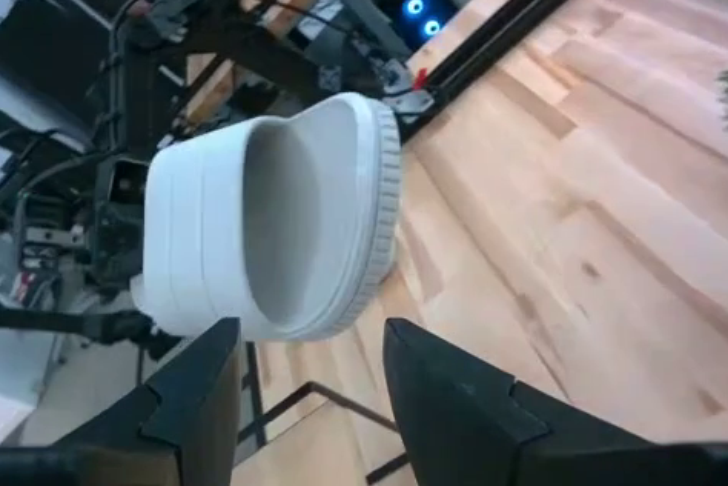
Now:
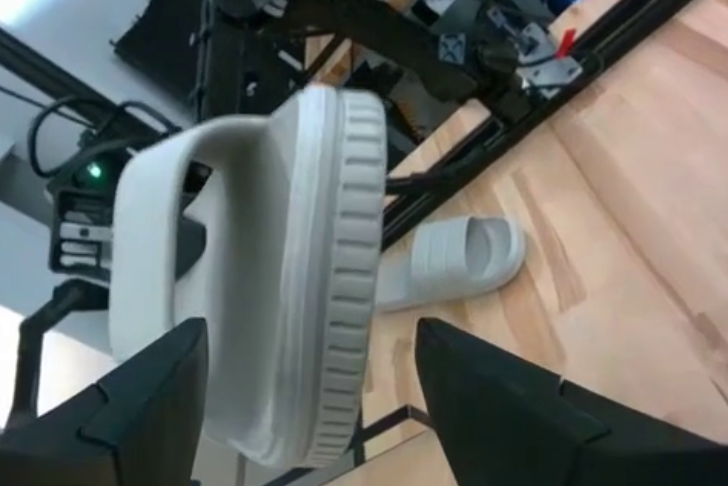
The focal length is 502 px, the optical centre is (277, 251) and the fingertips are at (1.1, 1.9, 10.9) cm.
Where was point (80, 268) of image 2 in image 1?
[37, 270]
